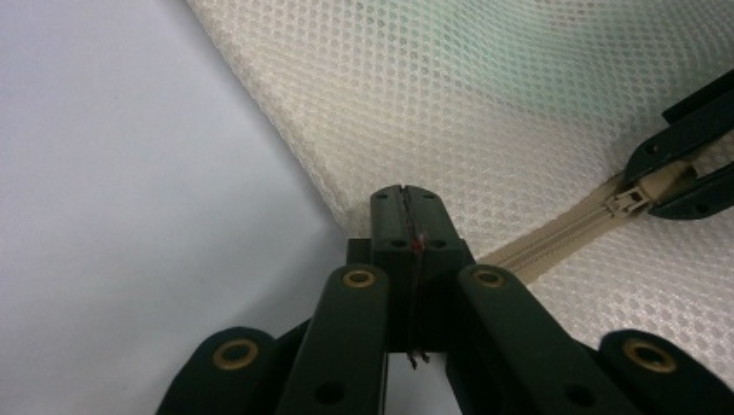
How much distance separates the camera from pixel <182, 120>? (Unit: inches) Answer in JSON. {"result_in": 5.0}
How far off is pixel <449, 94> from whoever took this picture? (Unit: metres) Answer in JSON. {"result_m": 0.140}
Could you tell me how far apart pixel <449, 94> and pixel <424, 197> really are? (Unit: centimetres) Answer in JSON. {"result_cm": 6.2}
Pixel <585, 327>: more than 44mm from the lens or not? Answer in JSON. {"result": true}
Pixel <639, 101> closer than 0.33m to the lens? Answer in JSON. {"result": true}
